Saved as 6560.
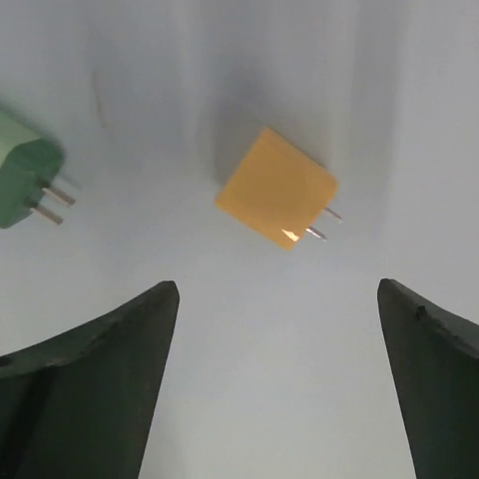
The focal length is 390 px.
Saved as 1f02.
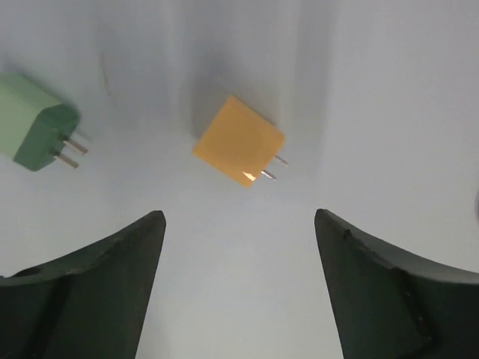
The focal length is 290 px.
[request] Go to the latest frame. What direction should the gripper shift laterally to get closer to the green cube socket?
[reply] Left.
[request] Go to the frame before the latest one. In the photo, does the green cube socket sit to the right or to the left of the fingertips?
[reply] Left.
